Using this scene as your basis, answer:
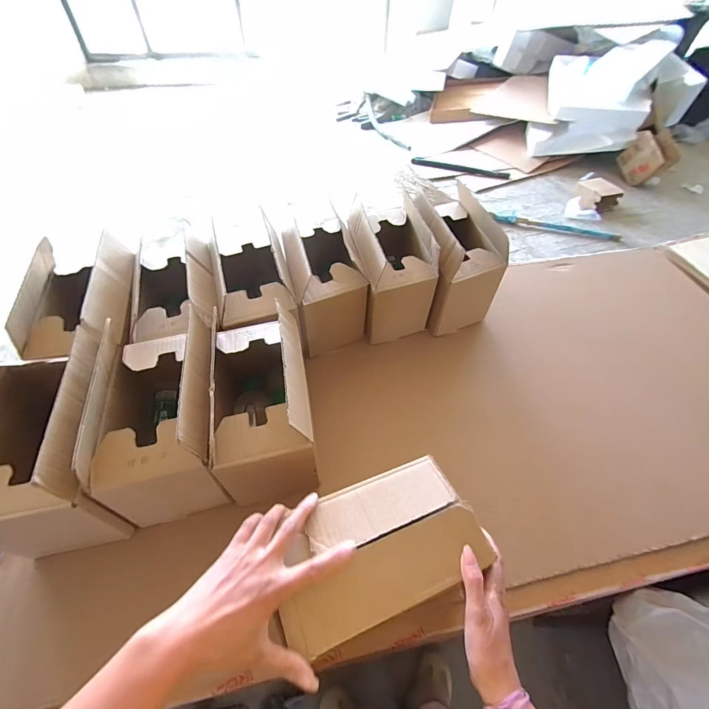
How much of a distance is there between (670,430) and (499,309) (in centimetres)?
46.6

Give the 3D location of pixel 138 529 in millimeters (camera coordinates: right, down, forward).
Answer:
(-324, 262, 533)

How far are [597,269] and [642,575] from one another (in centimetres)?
69.9

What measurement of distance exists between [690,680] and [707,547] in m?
0.370

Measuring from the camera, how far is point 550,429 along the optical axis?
80.6 cm

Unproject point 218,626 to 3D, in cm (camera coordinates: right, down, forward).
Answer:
(-11.3, 22.6, 29.6)

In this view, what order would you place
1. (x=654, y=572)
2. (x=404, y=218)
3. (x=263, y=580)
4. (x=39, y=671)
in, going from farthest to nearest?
(x=404, y=218), (x=654, y=572), (x=39, y=671), (x=263, y=580)

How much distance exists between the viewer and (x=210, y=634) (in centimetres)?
29.2

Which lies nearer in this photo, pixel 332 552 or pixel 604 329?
pixel 332 552

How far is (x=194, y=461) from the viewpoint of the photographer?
1.499ft

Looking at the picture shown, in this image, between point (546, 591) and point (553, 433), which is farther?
point (553, 433)

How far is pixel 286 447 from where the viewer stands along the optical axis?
46.0cm

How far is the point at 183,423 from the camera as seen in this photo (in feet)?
1.358

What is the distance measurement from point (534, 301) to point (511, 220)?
1.630 m

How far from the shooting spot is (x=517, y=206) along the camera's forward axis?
8.225 ft

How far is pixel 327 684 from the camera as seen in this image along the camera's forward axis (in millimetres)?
964

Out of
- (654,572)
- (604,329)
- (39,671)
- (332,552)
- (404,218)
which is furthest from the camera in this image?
(604,329)

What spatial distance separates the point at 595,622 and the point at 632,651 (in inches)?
15.09

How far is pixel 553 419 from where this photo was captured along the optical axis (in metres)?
0.842

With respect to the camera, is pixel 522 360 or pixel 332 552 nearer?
pixel 332 552

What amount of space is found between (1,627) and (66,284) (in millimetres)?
511

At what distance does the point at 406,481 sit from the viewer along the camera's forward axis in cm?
41.9

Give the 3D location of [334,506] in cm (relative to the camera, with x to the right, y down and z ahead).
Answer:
(-2.3, 17.1, 40.1)
